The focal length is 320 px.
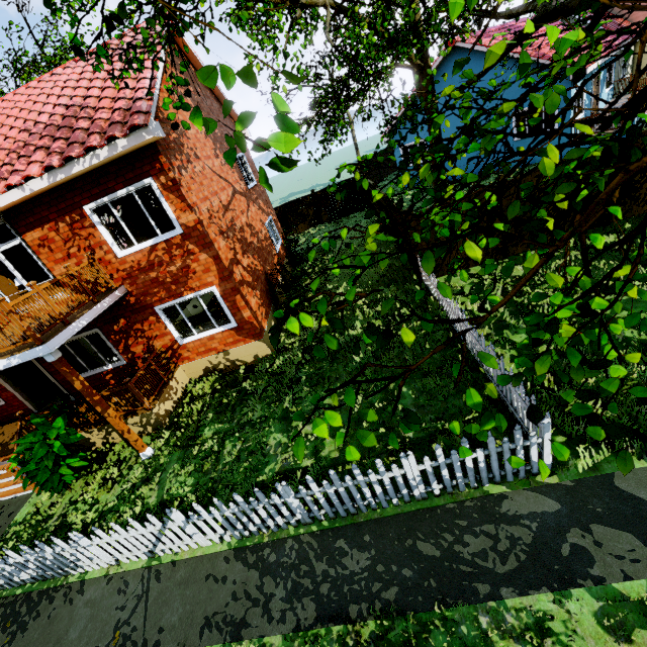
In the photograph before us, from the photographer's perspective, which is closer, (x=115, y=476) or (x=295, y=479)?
(x=295, y=479)

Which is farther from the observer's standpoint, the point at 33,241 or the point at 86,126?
the point at 33,241

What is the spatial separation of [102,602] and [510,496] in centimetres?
720

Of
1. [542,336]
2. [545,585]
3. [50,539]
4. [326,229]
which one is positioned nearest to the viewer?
[542,336]

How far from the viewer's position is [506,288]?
9031 mm

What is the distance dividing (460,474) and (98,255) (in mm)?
9888

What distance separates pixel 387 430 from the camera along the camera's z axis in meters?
6.57

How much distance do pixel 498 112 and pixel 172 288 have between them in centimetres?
879

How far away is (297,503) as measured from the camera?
209 inches

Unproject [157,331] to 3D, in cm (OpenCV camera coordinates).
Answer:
(-509, 23, 991)

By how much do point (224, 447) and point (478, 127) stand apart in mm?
7803

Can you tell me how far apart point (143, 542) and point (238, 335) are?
18.1ft

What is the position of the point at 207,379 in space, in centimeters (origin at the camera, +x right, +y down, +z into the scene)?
(-378, 183, 1056)

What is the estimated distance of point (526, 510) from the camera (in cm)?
468

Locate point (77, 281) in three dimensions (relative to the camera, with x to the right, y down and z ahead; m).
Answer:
(-6.06, -1.03, 7.96)

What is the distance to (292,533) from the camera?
559 centimetres

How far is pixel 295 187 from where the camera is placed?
53375 mm

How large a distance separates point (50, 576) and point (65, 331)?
4936 millimetres

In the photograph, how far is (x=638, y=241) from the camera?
351 inches

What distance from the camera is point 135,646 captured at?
4980 millimetres

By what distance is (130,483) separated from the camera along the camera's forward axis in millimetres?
7879

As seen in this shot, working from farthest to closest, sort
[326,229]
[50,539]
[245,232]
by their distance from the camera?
[326,229]
[245,232]
[50,539]

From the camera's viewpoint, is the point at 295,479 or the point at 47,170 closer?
the point at 295,479
